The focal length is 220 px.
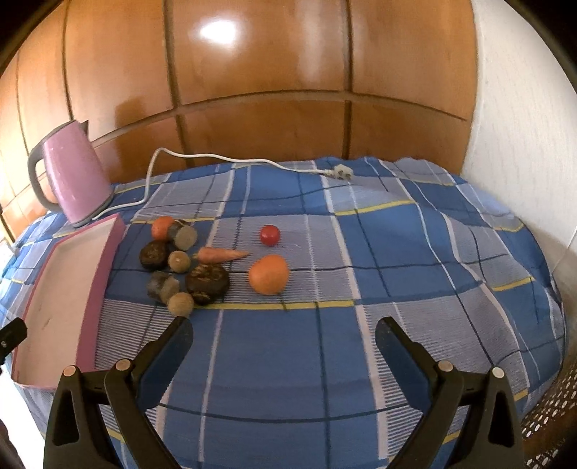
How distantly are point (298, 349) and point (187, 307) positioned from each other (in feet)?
0.356

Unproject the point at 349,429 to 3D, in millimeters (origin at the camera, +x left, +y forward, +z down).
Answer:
(-47, 116, 127)

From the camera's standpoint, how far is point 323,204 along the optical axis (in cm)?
32.8

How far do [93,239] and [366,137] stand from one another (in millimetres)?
612

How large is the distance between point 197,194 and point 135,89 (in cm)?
34.2

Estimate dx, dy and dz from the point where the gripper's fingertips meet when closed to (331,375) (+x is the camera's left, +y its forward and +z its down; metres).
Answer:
(-0.037, 0.023, 0.060)

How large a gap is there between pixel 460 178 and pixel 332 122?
1.121ft

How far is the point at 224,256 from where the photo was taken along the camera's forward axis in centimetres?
24.8

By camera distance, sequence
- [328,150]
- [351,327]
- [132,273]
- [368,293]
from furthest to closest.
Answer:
[328,150] → [132,273] → [368,293] → [351,327]

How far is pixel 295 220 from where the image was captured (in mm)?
307

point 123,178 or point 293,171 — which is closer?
point 293,171

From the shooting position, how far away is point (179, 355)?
0.274 ft

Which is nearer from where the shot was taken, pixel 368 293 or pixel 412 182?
pixel 368 293

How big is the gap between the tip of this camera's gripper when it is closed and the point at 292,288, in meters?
0.094

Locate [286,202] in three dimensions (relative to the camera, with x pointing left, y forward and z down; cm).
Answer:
(-0.5, 34.3, -7.8)

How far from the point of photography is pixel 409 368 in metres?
0.066

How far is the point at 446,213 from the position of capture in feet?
1.020

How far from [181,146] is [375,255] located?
0.483m

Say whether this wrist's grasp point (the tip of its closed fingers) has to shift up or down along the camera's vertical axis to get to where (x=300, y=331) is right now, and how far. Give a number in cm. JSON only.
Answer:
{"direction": "down", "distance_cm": 3.3}

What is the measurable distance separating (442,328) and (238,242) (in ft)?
0.851

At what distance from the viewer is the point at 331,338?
0.178m

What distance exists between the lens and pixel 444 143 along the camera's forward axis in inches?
16.70

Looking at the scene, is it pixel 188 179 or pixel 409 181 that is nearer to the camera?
pixel 409 181

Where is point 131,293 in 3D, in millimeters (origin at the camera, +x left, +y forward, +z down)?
(182, 218, 51)

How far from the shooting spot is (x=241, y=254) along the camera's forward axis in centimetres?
25.7

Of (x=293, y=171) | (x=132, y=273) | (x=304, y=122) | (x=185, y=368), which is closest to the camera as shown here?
(x=185, y=368)

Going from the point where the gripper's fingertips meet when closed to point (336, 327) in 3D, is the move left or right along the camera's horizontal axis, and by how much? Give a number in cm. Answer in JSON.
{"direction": "right", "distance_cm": 4.6}
